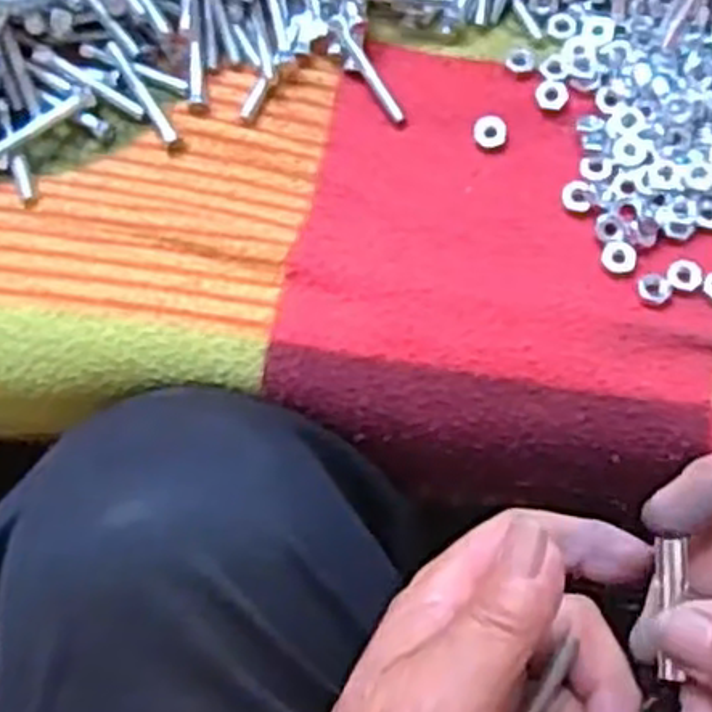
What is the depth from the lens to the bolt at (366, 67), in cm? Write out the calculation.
Edges: (336, 14), (396, 127)
Physical size across the line of sight: about 5.9 cm
Size in pixels = sqrt((396 - 336)^2 + (127 - 14)^2) = 128 px
Focal length: about 1030 px
Distance from the camera = focal length * physical size / size in pixels = 1030 * 5.9 / 128 = 47.5 cm
